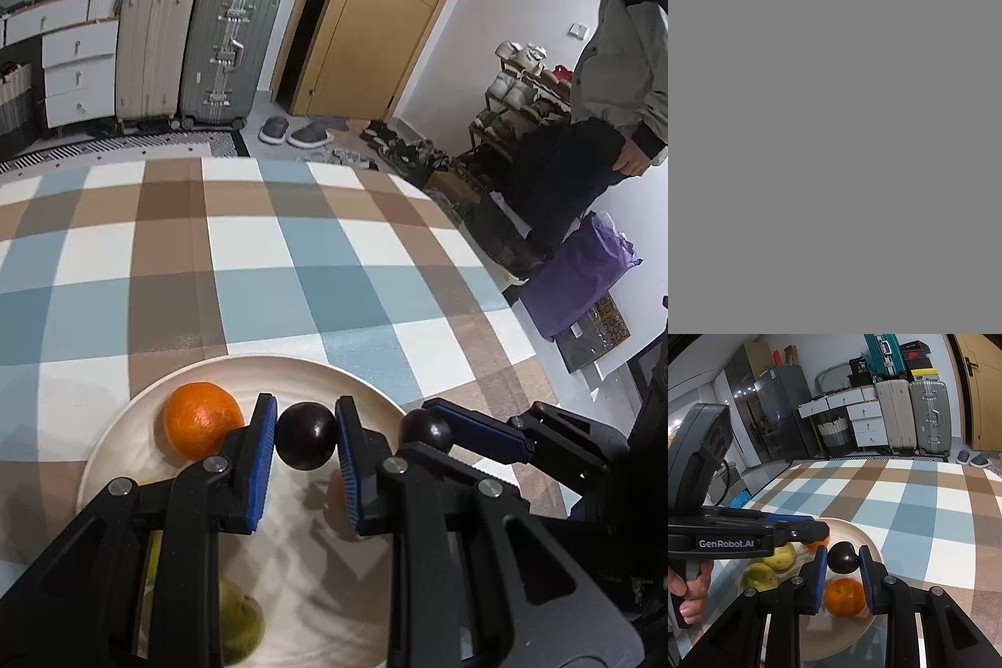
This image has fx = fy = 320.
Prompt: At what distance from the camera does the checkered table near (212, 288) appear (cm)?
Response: Around 26.8 centimeters

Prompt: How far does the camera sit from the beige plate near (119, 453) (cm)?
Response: Around 15.3 centimeters

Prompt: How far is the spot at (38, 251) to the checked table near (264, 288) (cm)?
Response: Around 25.3 centimeters

